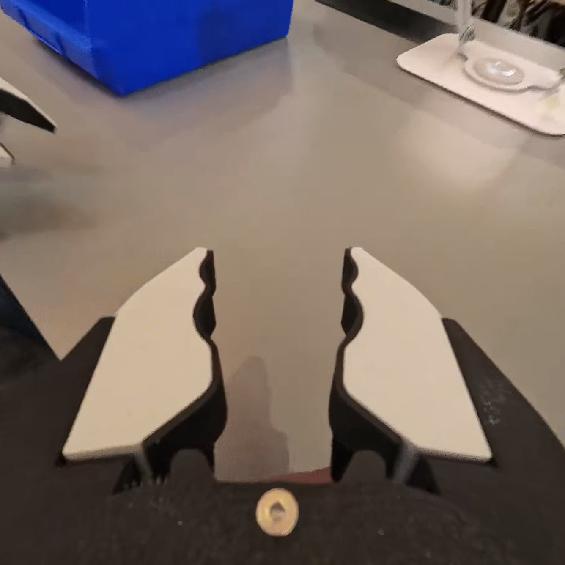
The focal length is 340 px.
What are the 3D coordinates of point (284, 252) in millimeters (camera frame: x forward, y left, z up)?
(254, -2, 23)

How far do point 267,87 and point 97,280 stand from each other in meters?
0.296

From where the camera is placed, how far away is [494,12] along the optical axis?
5.809ft

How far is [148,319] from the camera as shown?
0.296 feet

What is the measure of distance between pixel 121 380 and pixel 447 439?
0.066 metres

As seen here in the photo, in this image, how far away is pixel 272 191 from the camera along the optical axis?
29.1cm

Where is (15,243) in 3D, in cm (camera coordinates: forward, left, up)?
(23.9, 18.9, 2.8)

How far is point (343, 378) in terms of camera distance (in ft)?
0.246

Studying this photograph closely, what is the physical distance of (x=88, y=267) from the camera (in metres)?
0.233

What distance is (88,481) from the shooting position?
0.186ft

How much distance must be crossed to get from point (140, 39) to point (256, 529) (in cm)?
41.1

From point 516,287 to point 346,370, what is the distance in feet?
0.778

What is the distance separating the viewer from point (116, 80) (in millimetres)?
335

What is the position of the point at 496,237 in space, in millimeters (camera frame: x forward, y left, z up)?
(280, -175, 37)

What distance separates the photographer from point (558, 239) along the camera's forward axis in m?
0.283

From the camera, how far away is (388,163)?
0.325 meters
